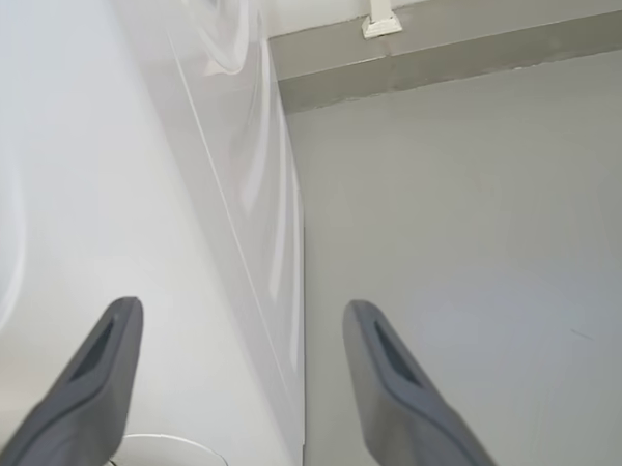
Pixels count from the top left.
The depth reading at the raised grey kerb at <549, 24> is 33.1 inches.
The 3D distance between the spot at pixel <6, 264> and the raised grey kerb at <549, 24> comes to 33.9 inches.
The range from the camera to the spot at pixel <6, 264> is 10.1 inches.
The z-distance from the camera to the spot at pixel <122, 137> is 7.8 inches.
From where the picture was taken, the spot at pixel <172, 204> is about 8.7 inches away.
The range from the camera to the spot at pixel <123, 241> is 9.3 inches.
